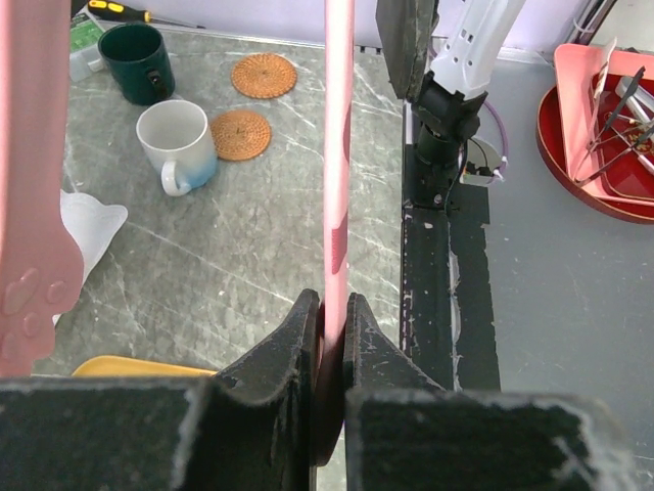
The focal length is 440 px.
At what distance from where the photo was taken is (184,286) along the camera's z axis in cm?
56.1

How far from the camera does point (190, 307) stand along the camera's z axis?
1.797 ft

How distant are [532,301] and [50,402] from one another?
0.60 meters

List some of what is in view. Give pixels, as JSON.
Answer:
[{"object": "white mug", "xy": [175, 143]}]

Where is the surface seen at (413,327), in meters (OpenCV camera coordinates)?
(0.108, 0.102, 0.539)

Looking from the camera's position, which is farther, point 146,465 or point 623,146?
point 623,146

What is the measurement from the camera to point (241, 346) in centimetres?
52.5

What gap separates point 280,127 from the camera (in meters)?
0.70

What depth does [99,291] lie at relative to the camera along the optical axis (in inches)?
21.85

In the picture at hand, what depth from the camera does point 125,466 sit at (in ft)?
0.10

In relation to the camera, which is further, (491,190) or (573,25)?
(573,25)

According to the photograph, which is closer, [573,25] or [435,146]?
[435,146]

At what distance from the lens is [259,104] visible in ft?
2.35

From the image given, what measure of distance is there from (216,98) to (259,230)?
26.0 centimetres

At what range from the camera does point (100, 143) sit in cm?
66.8

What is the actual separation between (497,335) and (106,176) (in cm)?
57.0

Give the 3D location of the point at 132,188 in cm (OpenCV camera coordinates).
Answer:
(-26.9, -7.9, 63.1)

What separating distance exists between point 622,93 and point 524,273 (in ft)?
1.22
